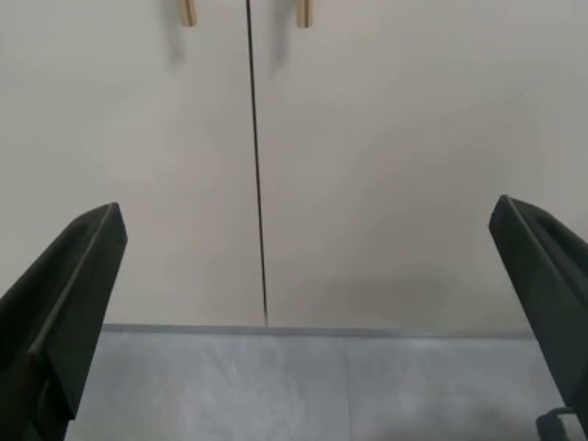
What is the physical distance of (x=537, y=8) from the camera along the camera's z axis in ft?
1.155

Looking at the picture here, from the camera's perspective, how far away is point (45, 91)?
0.388 metres

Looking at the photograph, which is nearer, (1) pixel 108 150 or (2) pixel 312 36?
(2) pixel 312 36

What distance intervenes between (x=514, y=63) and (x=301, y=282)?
1.049 feet

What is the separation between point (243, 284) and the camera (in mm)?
591

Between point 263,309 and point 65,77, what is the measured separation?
14.14 inches

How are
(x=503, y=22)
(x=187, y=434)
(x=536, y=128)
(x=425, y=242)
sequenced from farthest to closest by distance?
1. (x=187, y=434)
2. (x=425, y=242)
3. (x=536, y=128)
4. (x=503, y=22)

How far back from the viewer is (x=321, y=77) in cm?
38.7

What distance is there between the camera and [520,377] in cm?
75.1

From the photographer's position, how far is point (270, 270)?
57.1 cm

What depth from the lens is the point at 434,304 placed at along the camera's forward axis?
0.634 metres

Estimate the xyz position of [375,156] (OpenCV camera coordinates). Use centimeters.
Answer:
(7.0, -5.6, 44.7)

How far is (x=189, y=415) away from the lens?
0.700 meters

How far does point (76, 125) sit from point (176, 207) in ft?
0.393

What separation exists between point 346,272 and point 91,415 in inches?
16.67

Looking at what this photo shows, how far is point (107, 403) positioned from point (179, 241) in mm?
333

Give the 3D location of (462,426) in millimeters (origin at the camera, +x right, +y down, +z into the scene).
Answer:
(232, 285, 701)

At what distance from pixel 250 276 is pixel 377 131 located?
236 millimetres

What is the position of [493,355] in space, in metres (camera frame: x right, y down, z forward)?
(0.301, 0.205, 0.773)

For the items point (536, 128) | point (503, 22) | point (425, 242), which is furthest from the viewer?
point (425, 242)

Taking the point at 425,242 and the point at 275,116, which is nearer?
the point at 275,116

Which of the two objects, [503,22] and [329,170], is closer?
[503,22]

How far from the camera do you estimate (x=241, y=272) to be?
1.876ft
